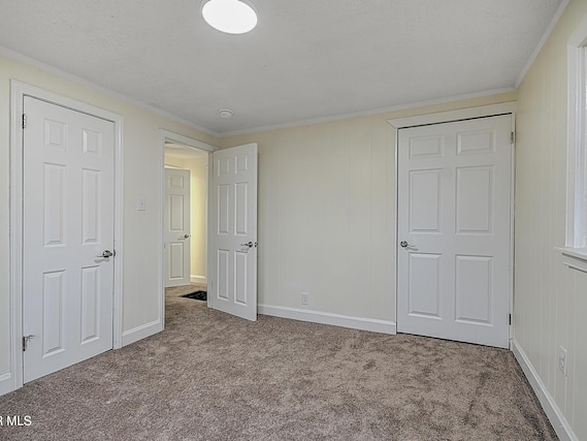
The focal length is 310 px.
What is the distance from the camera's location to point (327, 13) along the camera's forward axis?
5.38 feet

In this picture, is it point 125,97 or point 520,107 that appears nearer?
point 520,107

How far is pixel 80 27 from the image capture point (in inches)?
72.6

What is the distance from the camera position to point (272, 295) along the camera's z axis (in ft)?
12.2

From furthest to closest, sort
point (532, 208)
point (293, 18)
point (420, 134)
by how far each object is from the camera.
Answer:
point (420, 134) → point (532, 208) → point (293, 18)

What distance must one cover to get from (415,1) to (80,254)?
2.85m

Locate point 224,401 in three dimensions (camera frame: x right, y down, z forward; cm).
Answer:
(-42, 112, 195)

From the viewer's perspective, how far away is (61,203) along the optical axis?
7.91 ft

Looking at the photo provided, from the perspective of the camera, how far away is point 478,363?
236 cm

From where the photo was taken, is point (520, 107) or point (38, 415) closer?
point (38, 415)

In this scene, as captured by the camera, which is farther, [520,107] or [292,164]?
[292,164]

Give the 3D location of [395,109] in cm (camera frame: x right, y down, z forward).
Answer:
(101, -108, 300)

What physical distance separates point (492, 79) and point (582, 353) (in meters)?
2.02

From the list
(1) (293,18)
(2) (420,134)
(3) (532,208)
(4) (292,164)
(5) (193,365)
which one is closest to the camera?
(1) (293,18)

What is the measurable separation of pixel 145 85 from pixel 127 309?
1.96m

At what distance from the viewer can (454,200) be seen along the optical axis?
2.78m

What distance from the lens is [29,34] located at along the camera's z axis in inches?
75.8

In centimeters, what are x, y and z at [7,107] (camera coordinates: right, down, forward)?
(-186, -73, 212)

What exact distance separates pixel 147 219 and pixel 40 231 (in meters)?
0.89

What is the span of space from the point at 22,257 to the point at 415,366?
9.53 feet

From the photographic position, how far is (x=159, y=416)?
181cm

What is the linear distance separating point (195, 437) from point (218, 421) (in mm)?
149

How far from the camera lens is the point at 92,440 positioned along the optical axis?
64.5 inches
